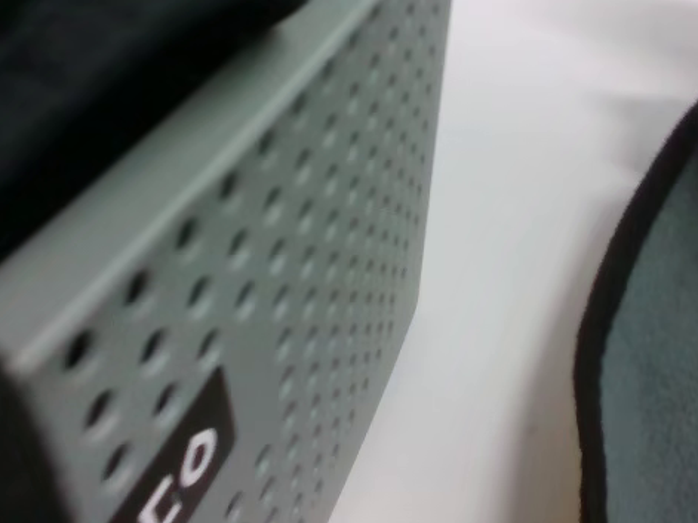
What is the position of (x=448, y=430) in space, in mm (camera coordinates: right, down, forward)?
(36, 61, 331)

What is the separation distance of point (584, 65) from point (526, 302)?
0.607ft

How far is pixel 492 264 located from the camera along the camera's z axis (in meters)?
0.392

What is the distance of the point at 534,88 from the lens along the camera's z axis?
48.7 centimetres

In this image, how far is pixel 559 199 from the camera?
423 mm

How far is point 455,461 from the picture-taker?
322 millimetres

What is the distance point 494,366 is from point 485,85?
0.194 m

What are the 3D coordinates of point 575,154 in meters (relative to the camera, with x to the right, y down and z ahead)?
(0.111, -0.053, 0.445)

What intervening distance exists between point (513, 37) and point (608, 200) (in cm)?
14.6

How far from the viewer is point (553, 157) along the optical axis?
44.4 cm

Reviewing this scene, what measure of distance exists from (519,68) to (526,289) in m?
0.169

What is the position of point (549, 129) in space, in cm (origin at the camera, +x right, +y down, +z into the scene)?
(10.2, -6.7, 46.0)

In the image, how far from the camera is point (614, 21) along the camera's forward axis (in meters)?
0.532

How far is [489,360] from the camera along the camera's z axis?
0.354m

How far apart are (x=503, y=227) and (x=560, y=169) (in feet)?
0.172

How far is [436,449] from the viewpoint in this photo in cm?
32.5

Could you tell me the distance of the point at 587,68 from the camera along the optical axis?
498 mm
